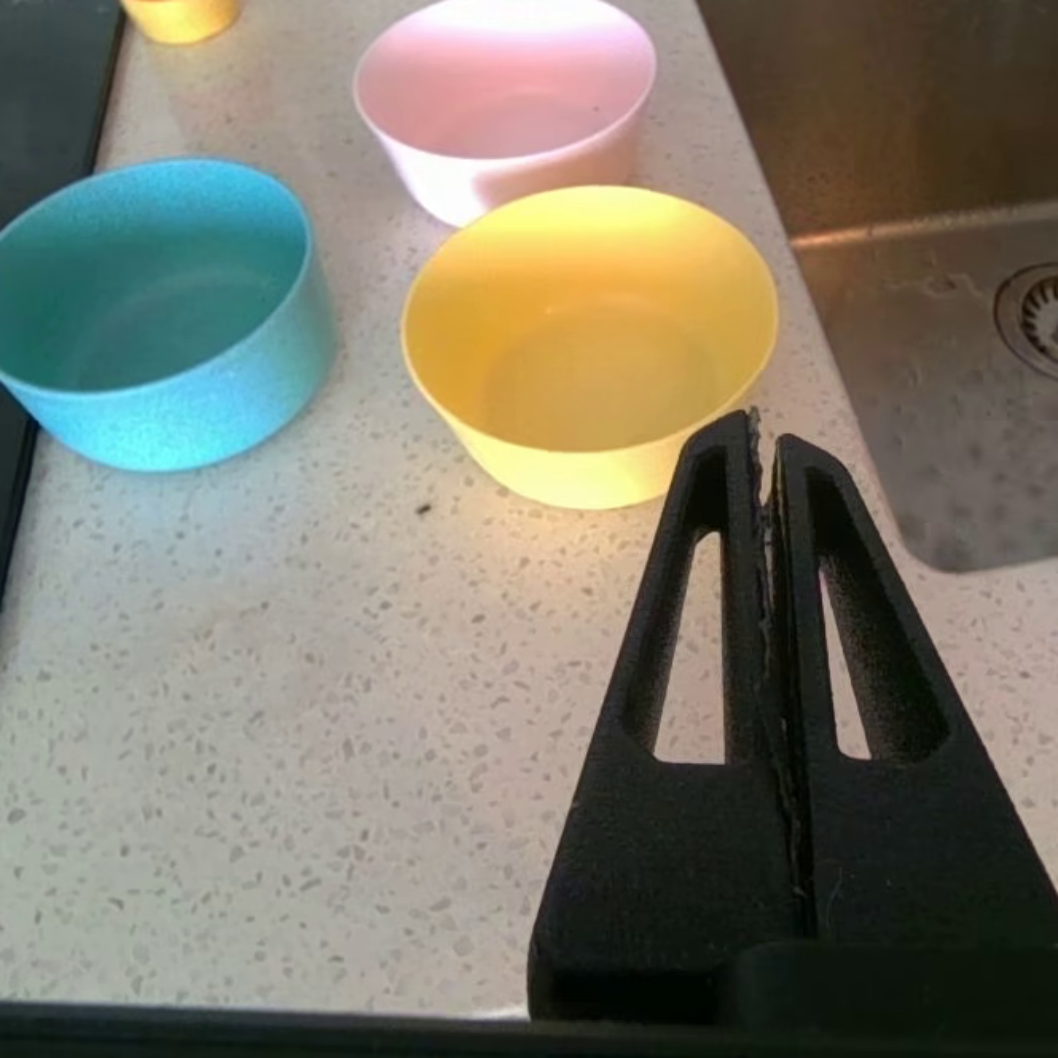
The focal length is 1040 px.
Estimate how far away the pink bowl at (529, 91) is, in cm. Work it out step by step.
True span ≈ 11.7 cm
Edge pixels: (376, 133), (655, 57)
Apparent span = √((655 − 376)² + (133 − 57)²) = 289 px
Depth = focal length × true span / apparent span = 1040 × 11.7 / 289 = 42.1 cm
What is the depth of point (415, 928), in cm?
26.7
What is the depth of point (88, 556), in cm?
33.9
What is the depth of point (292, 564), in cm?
33.4
